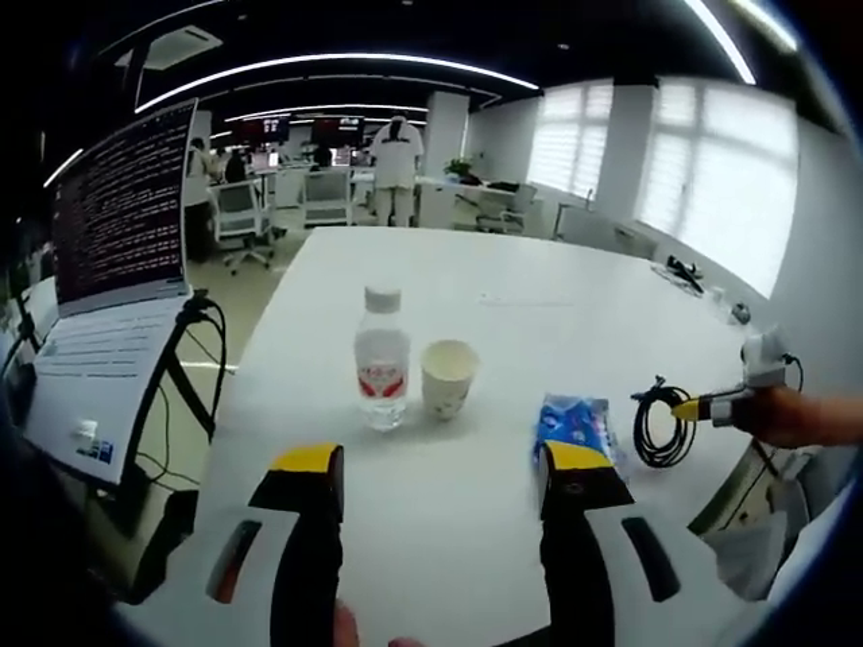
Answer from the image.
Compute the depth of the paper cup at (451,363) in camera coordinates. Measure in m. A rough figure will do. 0.32
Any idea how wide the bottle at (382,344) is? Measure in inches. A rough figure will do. 2
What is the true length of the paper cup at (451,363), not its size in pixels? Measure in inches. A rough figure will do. 4
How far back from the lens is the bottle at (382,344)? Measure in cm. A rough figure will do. 25
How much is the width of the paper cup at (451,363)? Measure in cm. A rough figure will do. 6
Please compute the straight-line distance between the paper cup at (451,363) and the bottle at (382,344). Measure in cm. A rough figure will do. 10
